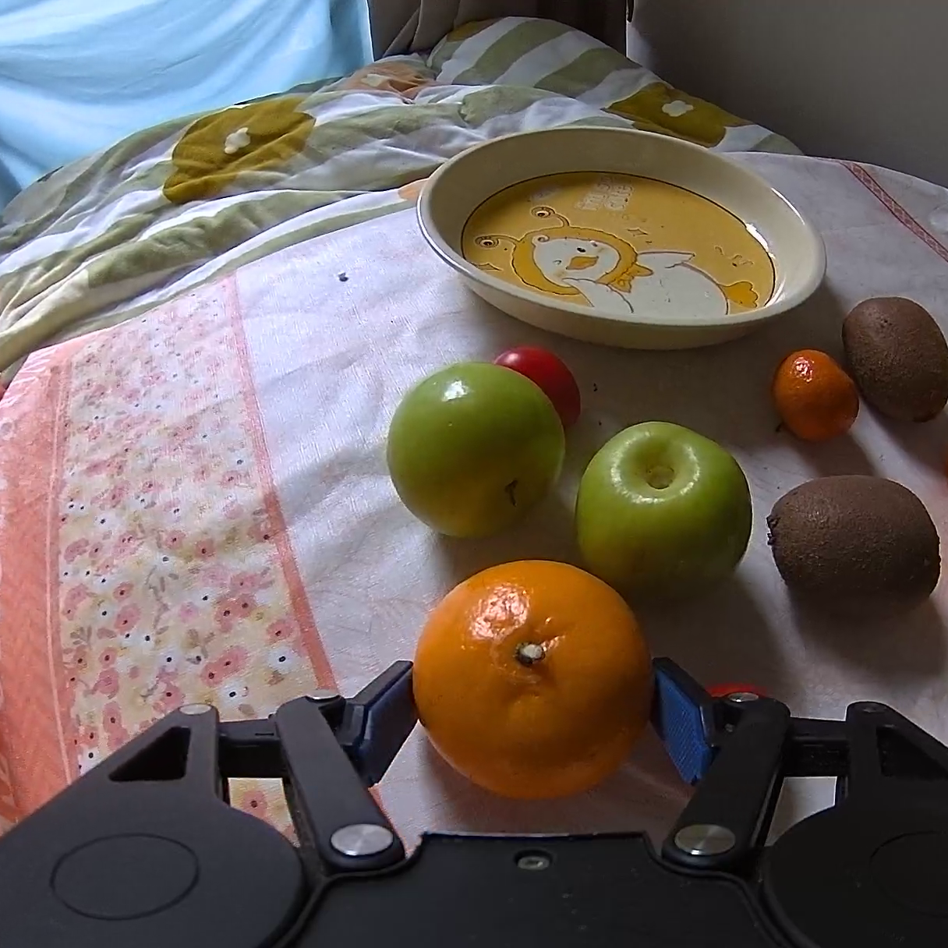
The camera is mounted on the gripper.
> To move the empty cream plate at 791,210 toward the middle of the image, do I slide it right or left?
Left.
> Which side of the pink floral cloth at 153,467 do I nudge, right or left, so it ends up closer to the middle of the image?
Left.
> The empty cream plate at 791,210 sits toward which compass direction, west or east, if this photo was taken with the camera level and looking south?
West.
